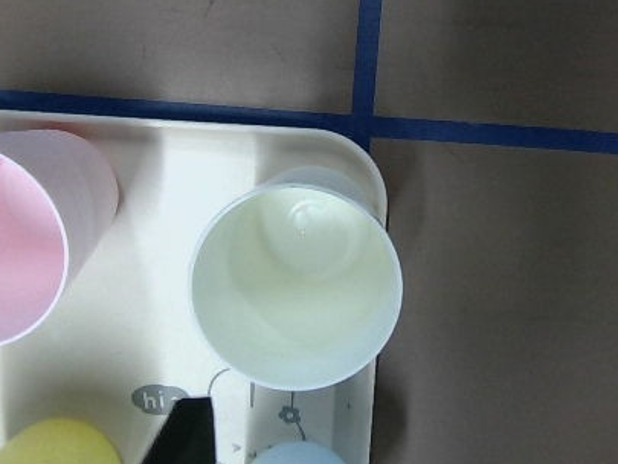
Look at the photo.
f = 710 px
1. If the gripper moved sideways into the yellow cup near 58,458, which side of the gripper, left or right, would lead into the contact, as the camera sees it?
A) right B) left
B)
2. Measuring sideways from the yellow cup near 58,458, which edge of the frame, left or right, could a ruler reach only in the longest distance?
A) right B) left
A)
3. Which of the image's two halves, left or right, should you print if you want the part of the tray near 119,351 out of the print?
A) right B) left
A)
